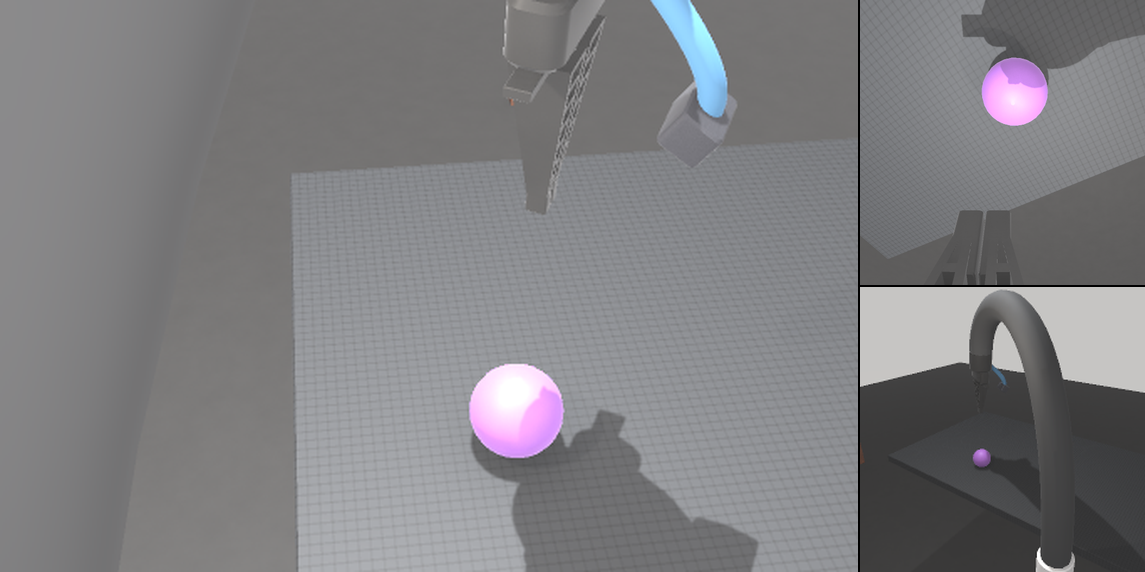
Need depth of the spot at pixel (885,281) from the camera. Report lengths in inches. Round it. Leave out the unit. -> 81
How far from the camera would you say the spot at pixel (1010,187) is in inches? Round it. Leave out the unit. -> 14
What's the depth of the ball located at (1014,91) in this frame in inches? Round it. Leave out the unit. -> 9
